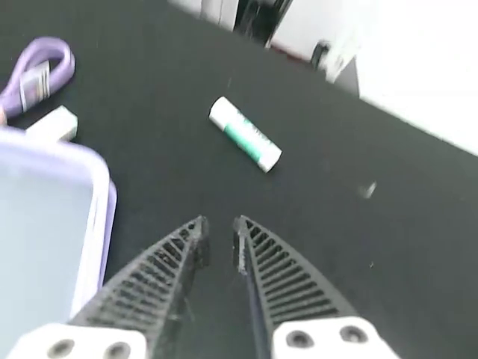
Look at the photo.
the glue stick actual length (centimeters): 8.4
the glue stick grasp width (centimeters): 2.4
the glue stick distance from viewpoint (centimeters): 31.7
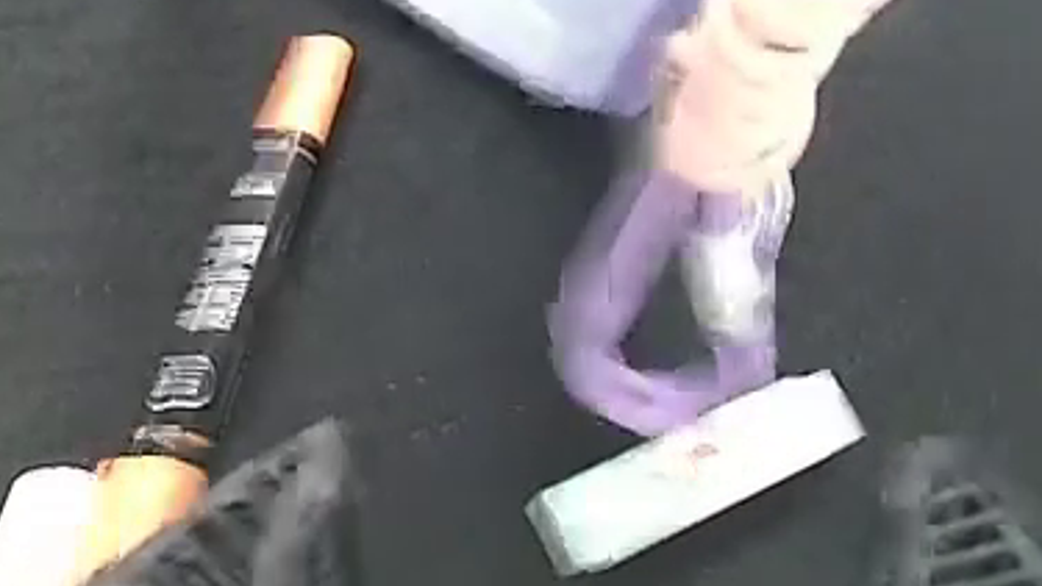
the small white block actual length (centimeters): 6.8
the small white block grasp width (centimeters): 1.7
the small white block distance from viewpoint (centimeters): 23.7
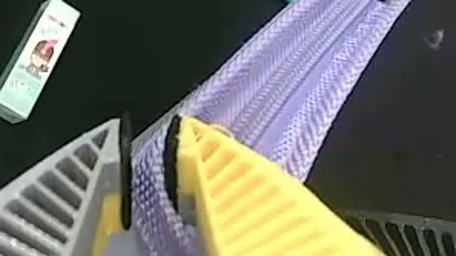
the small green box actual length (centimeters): 6.7
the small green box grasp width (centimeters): 2.0
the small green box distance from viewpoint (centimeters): 33.5
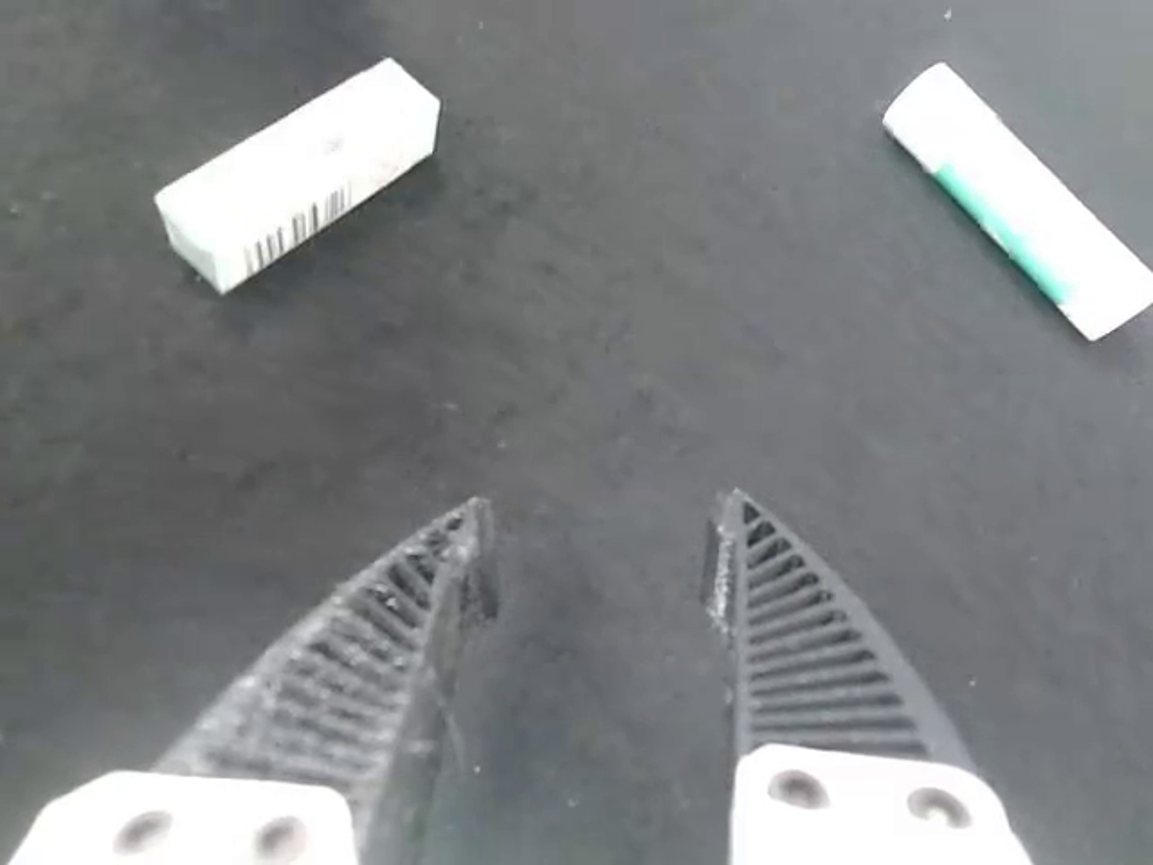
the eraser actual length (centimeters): 6.1
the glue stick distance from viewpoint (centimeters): 20.9
